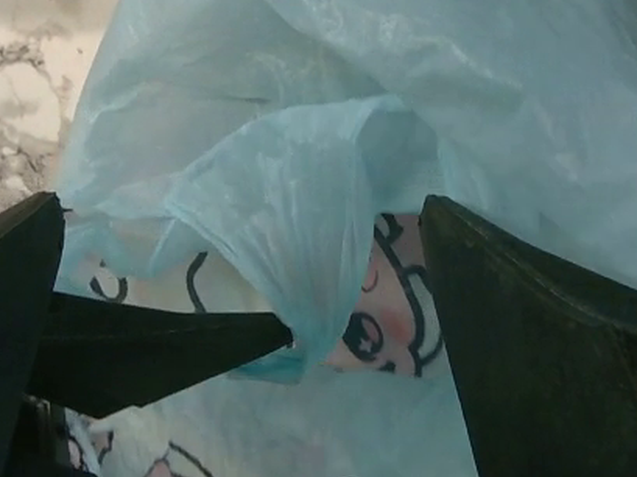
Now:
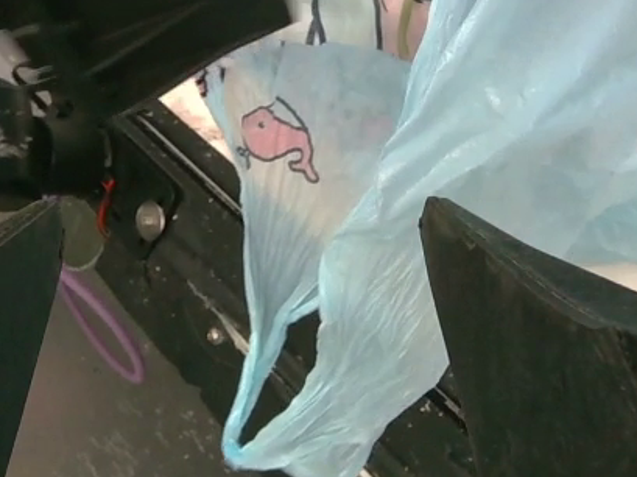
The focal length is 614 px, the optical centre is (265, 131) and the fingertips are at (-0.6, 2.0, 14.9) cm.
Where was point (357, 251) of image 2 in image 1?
out of view
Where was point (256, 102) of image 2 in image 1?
[150, 457]
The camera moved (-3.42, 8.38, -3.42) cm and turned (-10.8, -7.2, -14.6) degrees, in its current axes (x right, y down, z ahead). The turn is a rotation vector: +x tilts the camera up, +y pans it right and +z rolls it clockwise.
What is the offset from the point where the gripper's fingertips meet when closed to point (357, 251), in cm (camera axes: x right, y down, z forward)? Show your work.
Same point in image 1: out of view, so can't triangulate
Depth ≈ 23.0 cm
Right of the camera = (x - centre x) × depth / focal length = (357 - 265) × 23.0 / 614 = 3.4 cm
Down from the camera = (y - centre y) × depth / focal length = (251 - 131) × 23.0 / 614 = 4.5 cm
From the fingertips = (right, down, depth) - fingertips = (3.4, 4.5, 23.0) - (-0.6, 2.0, 14.9) = (4.0, 2.5, 8.1) cm
Between the fingers? no
